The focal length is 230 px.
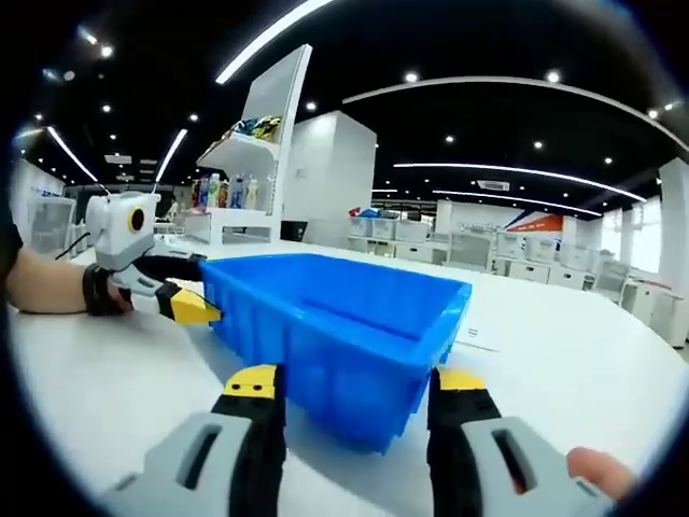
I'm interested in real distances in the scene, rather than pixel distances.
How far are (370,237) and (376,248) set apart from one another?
0.14 m

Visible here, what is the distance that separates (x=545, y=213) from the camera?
463.8 centimetres

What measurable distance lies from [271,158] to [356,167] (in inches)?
93.32

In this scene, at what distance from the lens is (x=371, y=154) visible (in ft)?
11.52

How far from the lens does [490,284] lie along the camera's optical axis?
56.0 cm

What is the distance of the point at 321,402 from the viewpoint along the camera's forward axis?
103 mm

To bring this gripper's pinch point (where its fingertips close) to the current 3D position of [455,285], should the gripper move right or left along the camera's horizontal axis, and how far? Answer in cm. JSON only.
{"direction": "right", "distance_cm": 8.6}

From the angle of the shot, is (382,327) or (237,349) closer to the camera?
(237,349)

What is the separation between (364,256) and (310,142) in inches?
107.28

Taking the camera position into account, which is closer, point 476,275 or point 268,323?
point 268,323

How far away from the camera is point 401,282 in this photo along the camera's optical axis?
0.787 feet

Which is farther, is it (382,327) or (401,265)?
(401,265)

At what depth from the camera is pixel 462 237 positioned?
78.24 inches

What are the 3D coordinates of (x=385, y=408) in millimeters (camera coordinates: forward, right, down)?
(78, 12, 61)

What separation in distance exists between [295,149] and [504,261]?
3152 mm

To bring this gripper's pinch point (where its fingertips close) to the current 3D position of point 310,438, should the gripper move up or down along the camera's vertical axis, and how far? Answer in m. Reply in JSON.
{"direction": "down", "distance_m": 0.049}

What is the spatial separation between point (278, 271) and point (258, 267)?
0.03 m

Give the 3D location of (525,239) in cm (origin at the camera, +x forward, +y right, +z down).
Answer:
(166.4, 156.2, -18.0)

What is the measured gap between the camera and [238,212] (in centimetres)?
96.5

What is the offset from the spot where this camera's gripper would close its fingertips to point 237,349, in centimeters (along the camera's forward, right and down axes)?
(3.9, -11.4, 2.3)

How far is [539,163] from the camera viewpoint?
325.3cm

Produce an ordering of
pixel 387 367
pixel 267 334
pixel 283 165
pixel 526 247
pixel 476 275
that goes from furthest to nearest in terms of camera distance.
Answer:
pixel 526 247 → pixel 283 165 → pixel 476 275 → pixel 267 334 → pixel 387 367

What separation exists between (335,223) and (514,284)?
254.7 cm

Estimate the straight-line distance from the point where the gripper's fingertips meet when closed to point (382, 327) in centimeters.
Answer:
12.7

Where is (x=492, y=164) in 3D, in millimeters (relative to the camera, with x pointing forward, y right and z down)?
(4025, 2992, -2085)

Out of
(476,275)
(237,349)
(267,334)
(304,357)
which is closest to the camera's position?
(304,357)

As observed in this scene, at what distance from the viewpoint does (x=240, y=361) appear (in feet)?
0.54
